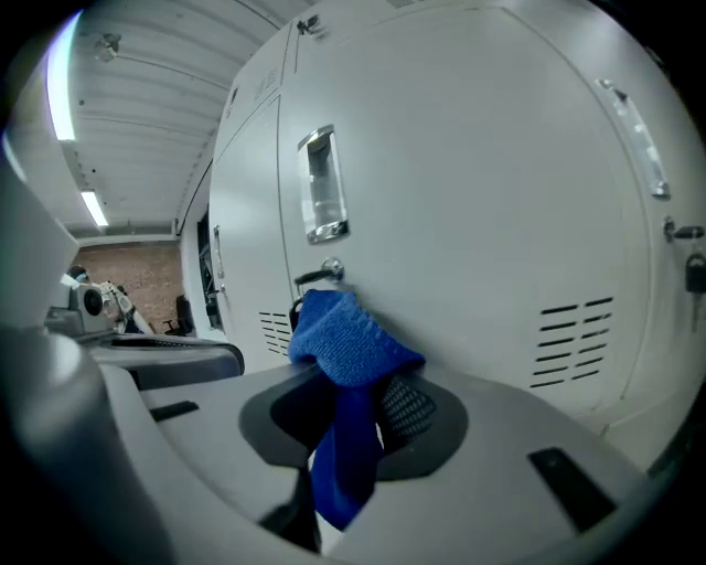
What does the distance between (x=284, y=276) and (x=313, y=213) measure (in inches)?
3.05

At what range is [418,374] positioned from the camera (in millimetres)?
75

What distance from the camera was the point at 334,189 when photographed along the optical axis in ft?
0.434

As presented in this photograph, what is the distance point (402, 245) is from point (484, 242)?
0.053 m

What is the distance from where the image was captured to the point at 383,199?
114 mm

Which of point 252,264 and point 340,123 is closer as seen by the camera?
point 340,123

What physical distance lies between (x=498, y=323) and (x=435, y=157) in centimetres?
11.7

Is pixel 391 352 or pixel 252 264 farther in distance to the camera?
pixel 252 264

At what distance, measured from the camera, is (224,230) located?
0.856ft

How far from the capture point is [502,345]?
0.276ft

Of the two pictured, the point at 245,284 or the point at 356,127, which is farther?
the point at 245,284

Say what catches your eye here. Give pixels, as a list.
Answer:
- lock [328,269]

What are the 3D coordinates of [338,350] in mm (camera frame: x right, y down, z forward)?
(-8, 36, 78)

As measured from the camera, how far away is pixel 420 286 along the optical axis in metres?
0.109

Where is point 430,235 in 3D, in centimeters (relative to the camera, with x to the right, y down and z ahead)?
(5.0, -2.8, 10.1)

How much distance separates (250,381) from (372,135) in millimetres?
180

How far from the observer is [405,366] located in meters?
0.081

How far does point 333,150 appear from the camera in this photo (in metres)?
0.128
